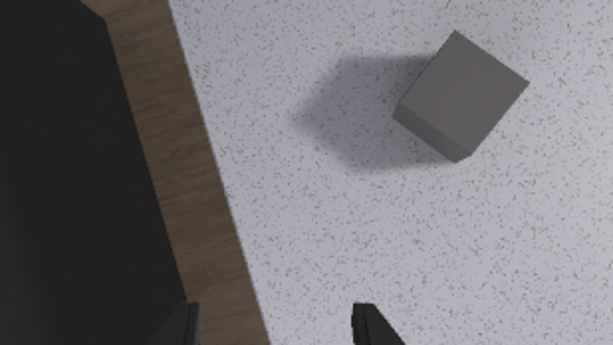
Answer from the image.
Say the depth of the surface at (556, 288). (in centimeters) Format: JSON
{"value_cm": 38.2}
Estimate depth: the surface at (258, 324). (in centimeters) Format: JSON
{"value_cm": 120.3}
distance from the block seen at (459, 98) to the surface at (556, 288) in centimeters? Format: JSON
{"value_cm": 15.5}
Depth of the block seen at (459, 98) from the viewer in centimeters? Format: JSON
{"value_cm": 34.2}
